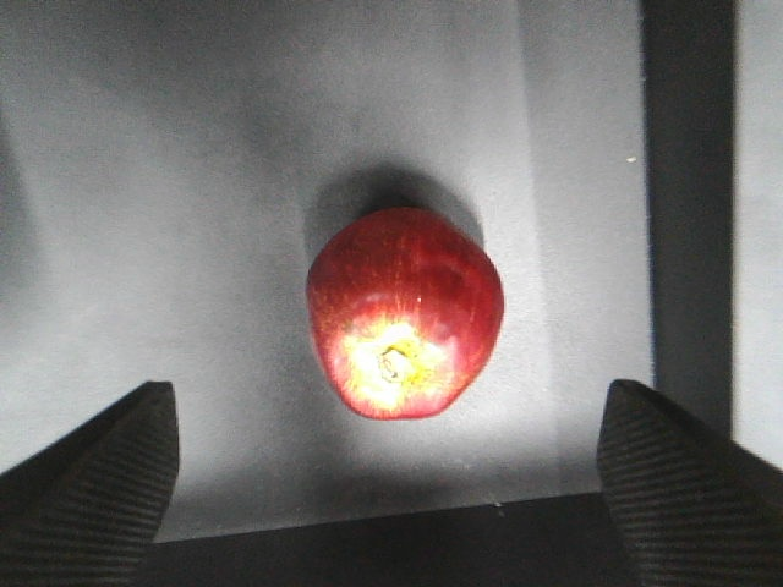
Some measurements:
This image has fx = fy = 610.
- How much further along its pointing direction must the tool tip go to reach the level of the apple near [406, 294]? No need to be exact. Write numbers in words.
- eight centimetres
